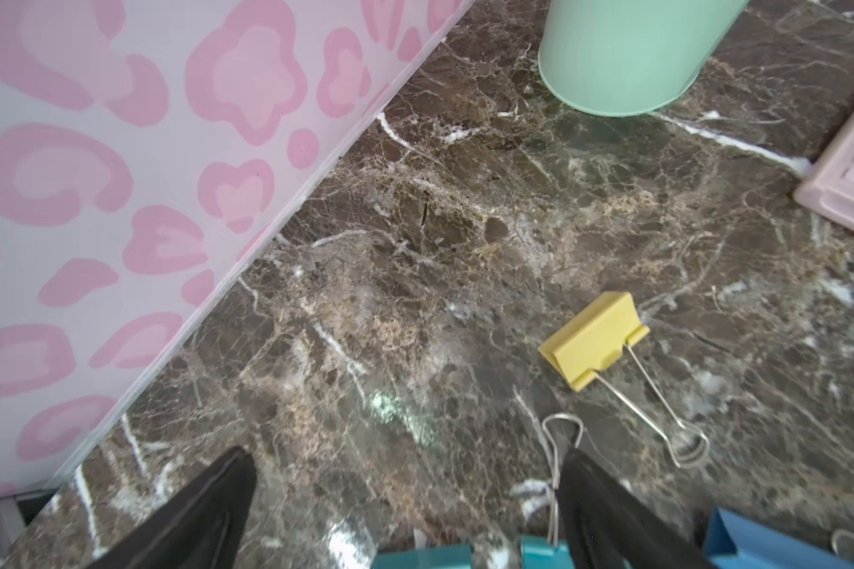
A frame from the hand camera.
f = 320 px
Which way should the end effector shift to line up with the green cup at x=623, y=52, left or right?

Right

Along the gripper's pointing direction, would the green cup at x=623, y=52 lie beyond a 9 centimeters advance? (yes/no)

Yes

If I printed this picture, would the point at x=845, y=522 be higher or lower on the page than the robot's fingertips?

Lower

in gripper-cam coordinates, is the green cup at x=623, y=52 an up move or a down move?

Up

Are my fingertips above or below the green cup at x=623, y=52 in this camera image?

Below

